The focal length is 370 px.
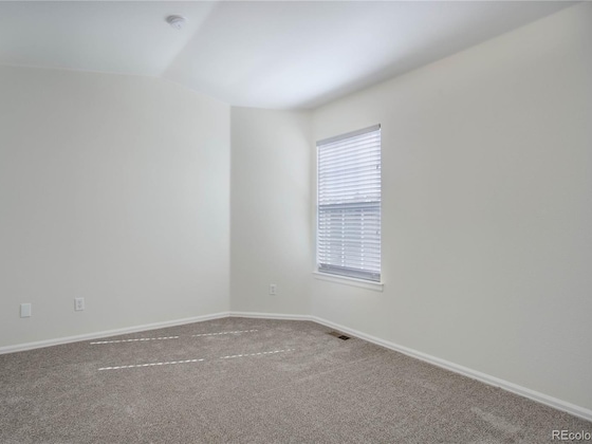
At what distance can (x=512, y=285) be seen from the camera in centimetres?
256

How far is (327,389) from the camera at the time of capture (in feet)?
8.22

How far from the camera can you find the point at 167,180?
3949 mm

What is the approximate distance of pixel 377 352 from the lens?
3.25 metres

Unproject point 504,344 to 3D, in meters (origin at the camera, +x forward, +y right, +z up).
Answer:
(2.59, 1.42, -0.83)

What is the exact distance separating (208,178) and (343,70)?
1.90 meters

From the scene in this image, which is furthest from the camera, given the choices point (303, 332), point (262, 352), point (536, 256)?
point (303, 332)

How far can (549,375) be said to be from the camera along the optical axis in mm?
2377

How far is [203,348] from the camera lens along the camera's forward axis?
3.27 meters

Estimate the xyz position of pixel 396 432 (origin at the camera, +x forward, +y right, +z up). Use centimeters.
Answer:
(201, 54, -113)

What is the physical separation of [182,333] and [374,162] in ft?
8.36

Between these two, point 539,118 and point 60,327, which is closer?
point 539,118

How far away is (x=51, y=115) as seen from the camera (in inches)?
131

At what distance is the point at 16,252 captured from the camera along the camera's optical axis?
3.16 meters

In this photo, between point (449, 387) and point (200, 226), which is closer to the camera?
point (449, 387)

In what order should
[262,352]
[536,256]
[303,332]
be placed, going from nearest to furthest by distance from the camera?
[536,256] → [262,352] → [303,332]

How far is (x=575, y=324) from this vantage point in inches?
89.6

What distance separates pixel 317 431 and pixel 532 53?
268 centimetres

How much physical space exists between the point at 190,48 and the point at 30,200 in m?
1.95

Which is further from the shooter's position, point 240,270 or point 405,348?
point 240,270

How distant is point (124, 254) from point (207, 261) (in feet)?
2.96

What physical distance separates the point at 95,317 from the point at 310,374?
7.20 ft

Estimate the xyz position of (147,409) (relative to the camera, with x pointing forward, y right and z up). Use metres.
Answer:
(2.19, -0.89, -1.12)
